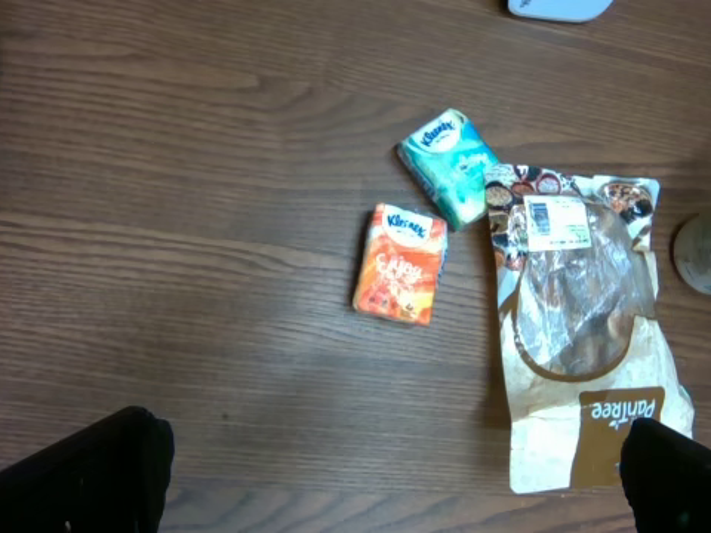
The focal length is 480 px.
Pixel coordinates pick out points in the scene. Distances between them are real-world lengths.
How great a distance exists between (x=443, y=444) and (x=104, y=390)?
22.5 cm

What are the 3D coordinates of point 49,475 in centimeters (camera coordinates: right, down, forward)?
(-4.3, 3.0, 7.1)

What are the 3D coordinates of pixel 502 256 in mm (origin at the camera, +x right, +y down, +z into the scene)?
(104, -7, 330)

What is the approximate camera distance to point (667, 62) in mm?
410

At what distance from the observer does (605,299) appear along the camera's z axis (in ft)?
1.081

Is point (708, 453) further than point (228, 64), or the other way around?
point (228, 64)

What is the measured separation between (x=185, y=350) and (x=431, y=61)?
279mm

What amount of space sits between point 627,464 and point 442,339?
10.06 inches

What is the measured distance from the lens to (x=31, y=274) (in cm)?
31.3

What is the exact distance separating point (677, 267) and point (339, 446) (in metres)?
0.312

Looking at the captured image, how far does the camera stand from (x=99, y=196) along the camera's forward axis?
0.324 m

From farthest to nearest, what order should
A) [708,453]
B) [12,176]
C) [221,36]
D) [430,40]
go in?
[430,40]
[221,36]
[12,176]
[708,453]

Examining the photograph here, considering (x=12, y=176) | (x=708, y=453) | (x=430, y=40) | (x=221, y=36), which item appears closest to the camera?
(x=708, y=453)

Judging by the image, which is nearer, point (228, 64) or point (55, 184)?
point (55, 184)

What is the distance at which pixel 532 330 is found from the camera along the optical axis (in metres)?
0.326

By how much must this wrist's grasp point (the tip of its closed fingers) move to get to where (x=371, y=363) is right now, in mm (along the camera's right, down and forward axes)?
(5, 33, 240)

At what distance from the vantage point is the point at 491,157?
0.339 metres

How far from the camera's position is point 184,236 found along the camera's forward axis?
0.328m

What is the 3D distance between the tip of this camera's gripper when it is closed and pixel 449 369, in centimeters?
25.8

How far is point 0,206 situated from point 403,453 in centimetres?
30.4

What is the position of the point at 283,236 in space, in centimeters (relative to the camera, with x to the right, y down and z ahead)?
(-4.9, -2.1, 33.8)

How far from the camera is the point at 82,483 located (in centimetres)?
7.7

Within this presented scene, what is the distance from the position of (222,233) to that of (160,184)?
52 millimetres

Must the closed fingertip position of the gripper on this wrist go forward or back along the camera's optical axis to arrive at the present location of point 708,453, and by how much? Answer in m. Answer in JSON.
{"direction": "back", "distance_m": 0.024}

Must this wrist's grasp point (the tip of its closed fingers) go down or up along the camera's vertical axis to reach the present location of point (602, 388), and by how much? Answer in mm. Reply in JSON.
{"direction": "down", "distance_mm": 47}

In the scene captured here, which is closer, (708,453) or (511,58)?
(708,453)

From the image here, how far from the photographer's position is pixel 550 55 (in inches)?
15.40
